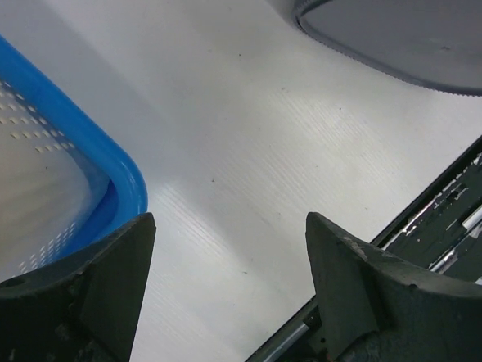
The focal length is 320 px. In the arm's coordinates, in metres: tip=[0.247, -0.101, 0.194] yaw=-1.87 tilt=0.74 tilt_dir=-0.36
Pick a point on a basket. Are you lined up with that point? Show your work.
Basket: at (52, 185)
Where the gripper would land, going straight down: (220, 171)
Offset right in the image ~ -0.098 m
Offset up in the image ~ 0.010 m (as if seen from straight overhead; perspective puts the point's pixel below the landing spot)
Image right, in the arm's axes = (cos(yaw), sin(yaw)) = (cos(-1.87), sin(-1.87)) = (-0.295, -0.956)
Image up, in the arm's axes = (-sin(yaw), cos(yaw)) = (0.956, -0.295)
Move = offset right * image right + offset up * image up = -0.098 * (-0.295, -0.956) + 0.010 * (0.956, -0.295) = (0.038, 0.091) m
New position = tip + move = (0.247, -0.101) + (0.038, 0.091) = (0.285, -0.010) m
Length of the move = sqrt(0.038**2 + 0.091**2) = 0.099 m
Lined up (within 0.02 m)? 0.099 >= 0.02, so no
